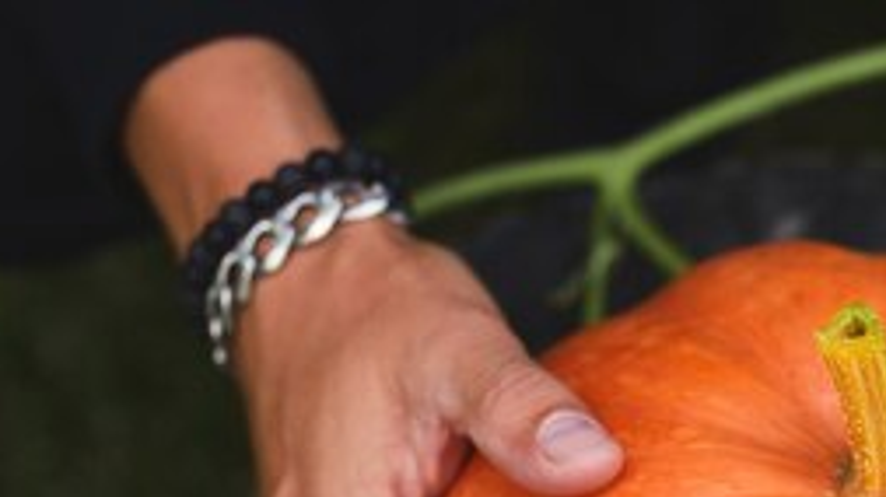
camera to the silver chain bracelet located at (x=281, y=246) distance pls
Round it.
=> Depth: 93 cm.
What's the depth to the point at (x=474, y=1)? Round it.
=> I'd say 109 cm.
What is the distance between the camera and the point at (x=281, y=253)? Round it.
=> The camera is 93 cm from the point at (x=281, y=253).
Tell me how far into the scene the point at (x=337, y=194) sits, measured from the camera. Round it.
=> I'd estimate 93 cm.
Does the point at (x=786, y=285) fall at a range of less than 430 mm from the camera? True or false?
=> False
